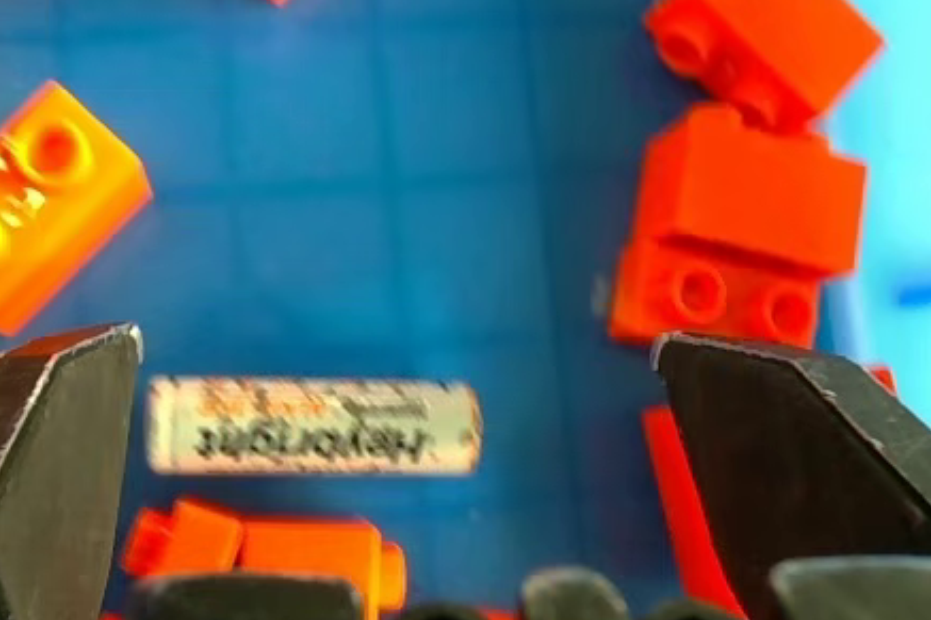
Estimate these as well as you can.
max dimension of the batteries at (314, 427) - 2 in.
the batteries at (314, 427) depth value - 5 in.
